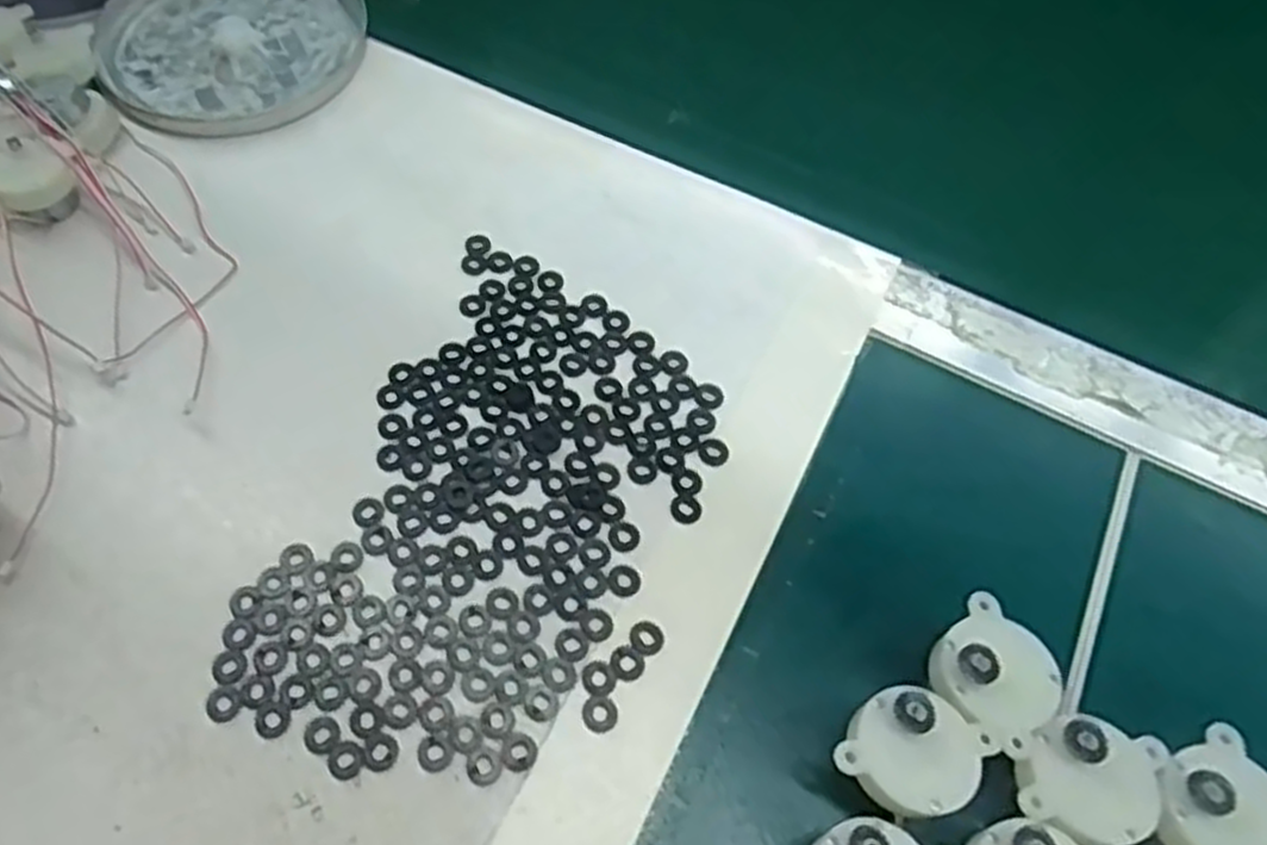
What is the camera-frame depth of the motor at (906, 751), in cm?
25.2
